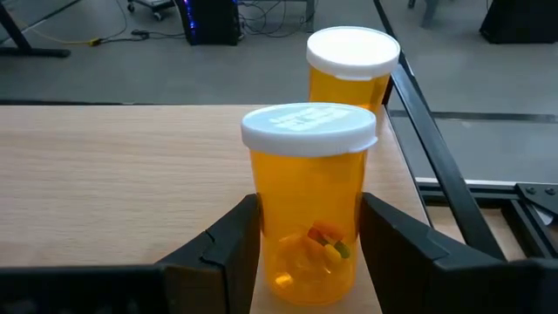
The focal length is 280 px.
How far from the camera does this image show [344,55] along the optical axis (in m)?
0.13

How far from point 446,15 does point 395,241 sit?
3867 millimetres

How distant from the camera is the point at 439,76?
91.10 inches

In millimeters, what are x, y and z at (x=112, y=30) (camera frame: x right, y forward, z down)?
(-1730, 2800, -1265)

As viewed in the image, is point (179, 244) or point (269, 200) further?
point (179, 244)

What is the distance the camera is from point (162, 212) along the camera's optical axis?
15.2 centimetres

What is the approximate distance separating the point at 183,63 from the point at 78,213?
2.46 m

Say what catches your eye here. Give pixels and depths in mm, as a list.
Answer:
- orange medicine bottle (307,209): 93 mm

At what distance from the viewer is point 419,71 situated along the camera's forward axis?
234.8 centimetres

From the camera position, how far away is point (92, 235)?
0.466ft

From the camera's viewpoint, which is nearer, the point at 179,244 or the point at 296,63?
the point at 179,244

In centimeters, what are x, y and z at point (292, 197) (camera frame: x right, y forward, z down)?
(0.3, 9.2, 1.3)

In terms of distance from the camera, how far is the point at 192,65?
7.617 ft

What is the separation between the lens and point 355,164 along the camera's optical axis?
91 millimetres

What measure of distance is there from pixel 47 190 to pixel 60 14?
4.03m

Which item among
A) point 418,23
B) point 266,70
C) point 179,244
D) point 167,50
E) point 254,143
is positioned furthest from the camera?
point 418,23

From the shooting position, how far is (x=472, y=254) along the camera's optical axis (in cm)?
6.1

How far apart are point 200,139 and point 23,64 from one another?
3.09m
